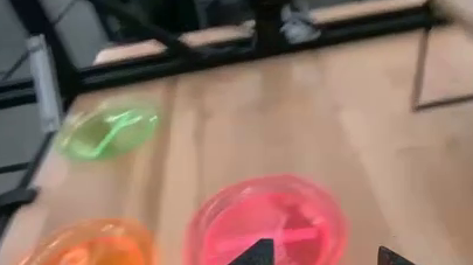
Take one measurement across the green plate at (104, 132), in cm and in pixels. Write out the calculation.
Actual span ≈ 14.3 cm
Edges: (59, 146), (157, 113)
Span in the image = sqrt((157 - 59)^2 + (146 - 113)^2) = 103 px
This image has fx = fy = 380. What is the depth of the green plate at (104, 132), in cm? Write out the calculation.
Distance = focal length * actual span / span in the image = 380 * 14.3 / 103 = 52.8 cm
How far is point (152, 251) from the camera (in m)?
0.376
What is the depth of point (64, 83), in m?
0.632
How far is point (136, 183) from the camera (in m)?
0.458
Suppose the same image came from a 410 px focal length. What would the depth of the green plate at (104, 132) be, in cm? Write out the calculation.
Distance = focal length * actual span / span in the image = 410 * 14.3 / 103 = 56.9 cm
